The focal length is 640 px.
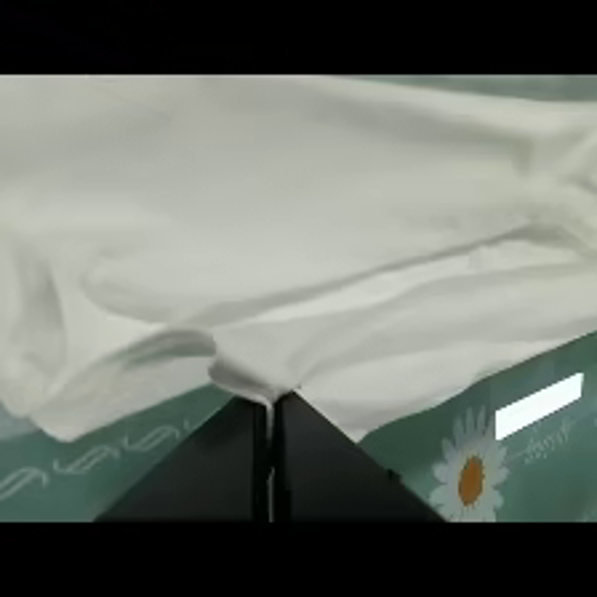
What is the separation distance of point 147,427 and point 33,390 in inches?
2.40

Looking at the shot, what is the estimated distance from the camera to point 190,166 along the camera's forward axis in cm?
32.0

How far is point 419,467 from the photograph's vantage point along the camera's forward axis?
470 millimetres

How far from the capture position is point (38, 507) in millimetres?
274

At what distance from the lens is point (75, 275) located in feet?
0.93

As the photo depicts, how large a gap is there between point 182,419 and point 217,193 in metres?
0.12

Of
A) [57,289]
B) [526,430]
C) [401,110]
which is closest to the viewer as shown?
[57,289]

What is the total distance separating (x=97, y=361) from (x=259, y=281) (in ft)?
0.34

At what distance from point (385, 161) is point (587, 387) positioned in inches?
15.67

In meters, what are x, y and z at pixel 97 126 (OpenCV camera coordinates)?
(-0.080, -0.080, 0.282)

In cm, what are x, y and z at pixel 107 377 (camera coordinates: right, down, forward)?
(-7.8, 3.1, 29.2)

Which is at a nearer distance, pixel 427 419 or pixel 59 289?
pixel 59 289

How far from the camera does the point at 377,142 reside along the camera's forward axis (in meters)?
0.41

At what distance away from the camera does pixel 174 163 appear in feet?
1.03

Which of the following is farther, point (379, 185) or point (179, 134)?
point (379, 185)

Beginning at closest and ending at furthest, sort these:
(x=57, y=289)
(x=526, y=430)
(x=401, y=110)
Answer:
(x=57, y=289) < (x=401, y=110) < (x=526, y=430)

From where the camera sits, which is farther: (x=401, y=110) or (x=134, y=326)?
(x=401, y=110)

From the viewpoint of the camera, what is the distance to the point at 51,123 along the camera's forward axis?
0.878 ft

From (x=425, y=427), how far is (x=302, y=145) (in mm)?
230

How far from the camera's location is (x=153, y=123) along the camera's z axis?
0.987ft

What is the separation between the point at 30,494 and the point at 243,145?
7.83 inches

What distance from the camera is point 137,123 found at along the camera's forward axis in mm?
295

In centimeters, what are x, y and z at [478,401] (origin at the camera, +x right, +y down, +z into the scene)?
(16.3, 7.5, 52.0)
